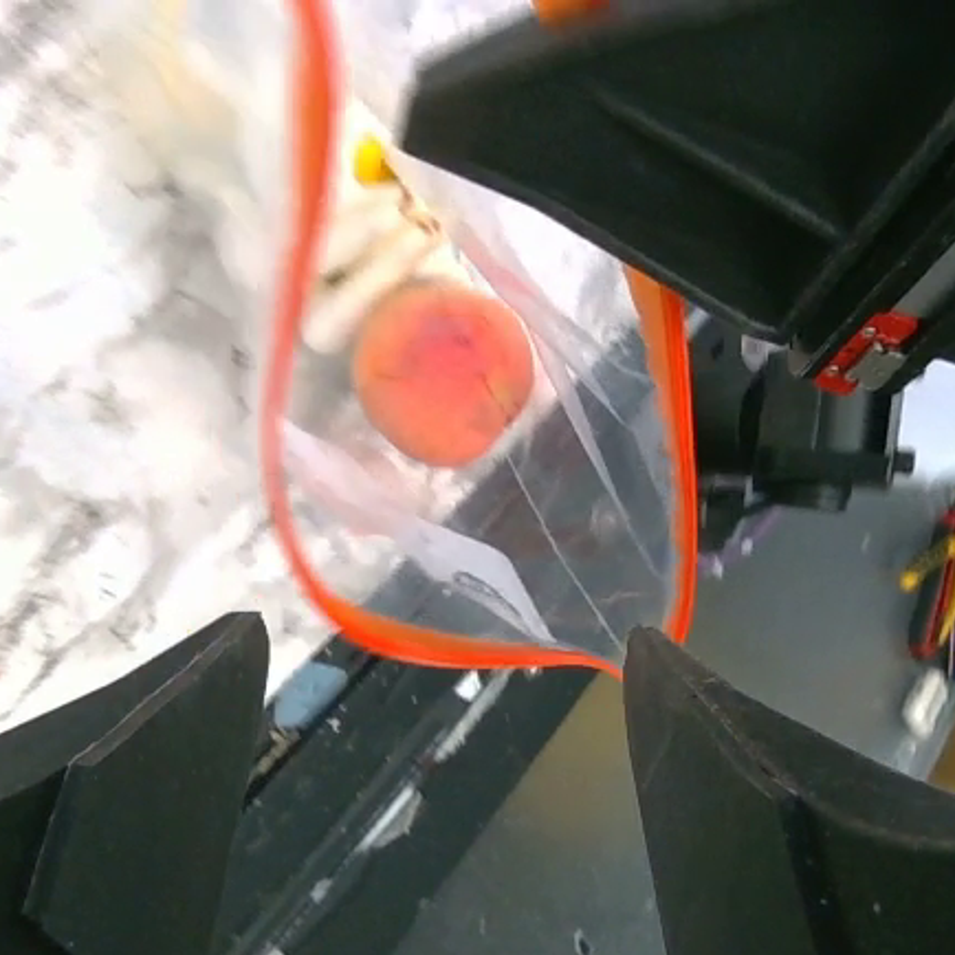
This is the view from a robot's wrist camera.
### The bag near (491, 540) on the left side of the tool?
No

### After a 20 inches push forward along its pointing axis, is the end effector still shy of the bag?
No

